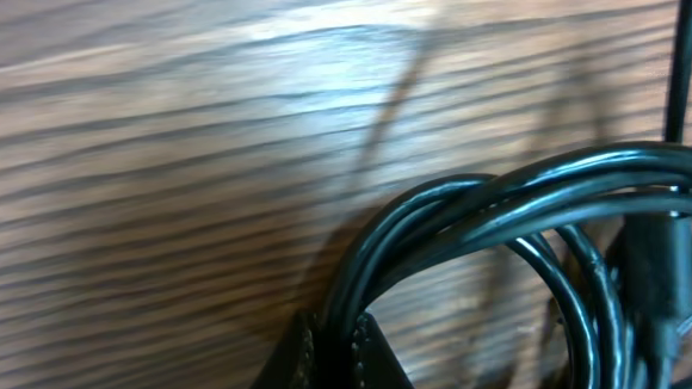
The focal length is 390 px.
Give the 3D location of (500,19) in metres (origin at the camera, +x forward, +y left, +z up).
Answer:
(0.104, -0.041, 0.047)

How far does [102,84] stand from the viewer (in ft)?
0.29

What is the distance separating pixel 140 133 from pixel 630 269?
12.9 centimetres

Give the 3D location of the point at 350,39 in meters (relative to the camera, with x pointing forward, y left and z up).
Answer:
(0.097, -0.001, 0.039)

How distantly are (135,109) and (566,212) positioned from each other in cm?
10.4

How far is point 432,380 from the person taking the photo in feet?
0.34

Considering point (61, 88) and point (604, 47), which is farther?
point (604, 47)

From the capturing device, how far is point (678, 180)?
0.317 ft

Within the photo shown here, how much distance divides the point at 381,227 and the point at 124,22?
76 mm

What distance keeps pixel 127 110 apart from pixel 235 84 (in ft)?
0.08

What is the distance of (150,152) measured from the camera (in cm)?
9.0

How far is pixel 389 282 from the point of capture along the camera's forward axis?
0.314 feet

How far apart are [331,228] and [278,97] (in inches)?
1.38

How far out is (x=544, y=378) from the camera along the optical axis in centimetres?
11.0

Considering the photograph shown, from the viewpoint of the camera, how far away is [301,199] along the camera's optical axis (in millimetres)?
97

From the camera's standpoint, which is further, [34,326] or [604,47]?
[604,47]

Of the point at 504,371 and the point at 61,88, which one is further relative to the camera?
the point at 504,371

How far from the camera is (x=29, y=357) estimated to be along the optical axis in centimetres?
8.8

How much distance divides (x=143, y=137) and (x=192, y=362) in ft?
0.18

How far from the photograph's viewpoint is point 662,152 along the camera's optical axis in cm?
9.5

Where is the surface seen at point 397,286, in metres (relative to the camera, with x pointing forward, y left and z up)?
(0.102, -0.014, -0.024)
